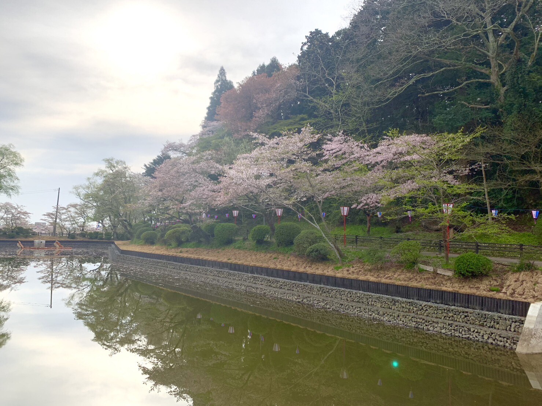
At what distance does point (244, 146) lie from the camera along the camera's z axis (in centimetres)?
2677

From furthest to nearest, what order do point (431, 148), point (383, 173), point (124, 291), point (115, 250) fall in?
point (115, 250), point (124, 291), point (383, 173), point (431, 148)

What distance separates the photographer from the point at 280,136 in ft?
86.5

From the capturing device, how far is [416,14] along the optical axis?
1825 centimetres

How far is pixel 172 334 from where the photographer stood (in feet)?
37.4

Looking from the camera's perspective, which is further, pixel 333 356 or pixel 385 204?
pixel 385 204

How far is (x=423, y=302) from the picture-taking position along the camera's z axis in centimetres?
1062

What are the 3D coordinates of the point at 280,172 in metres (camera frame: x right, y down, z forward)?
(0.46, -1.45, 16.09)

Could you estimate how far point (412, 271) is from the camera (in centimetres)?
1228

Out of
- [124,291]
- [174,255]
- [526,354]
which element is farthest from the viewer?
[174,255]

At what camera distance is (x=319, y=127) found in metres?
24.5

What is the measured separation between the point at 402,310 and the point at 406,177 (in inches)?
235

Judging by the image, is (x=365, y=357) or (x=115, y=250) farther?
(x=115, y=250)

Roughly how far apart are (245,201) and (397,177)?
9.87 meters

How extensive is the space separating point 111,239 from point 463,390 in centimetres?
4272

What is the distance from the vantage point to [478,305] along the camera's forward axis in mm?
9445

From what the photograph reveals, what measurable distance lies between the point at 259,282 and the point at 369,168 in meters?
8.45

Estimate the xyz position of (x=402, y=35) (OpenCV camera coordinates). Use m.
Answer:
(7.06, -8.96, 18.02)

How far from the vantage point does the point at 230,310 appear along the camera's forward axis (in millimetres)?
13867

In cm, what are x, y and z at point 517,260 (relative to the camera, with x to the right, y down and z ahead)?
(855, 198, 1167)

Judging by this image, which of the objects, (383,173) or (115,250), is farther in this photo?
(115,250)

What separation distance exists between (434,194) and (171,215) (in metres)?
20.4

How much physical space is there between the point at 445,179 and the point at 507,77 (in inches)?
267
